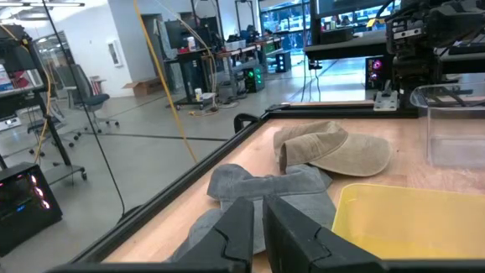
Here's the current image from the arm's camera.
so is the beige hat more than 90 cm from the fingertips in a straight line or what? True or false?
false
Which way should the gripper move sideways to line up with the brim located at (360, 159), left or right?
right
